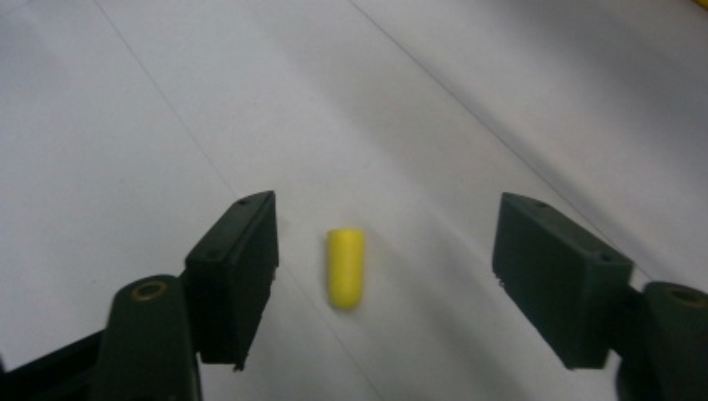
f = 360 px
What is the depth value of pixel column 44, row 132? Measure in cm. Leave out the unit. 14.8
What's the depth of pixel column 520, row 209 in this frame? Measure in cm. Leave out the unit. 8.6
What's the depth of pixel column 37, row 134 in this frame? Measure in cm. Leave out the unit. 14.7
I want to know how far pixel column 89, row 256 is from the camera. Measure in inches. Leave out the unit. 5.1
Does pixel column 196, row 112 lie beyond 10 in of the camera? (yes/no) no
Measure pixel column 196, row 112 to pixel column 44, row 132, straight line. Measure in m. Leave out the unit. 0.063
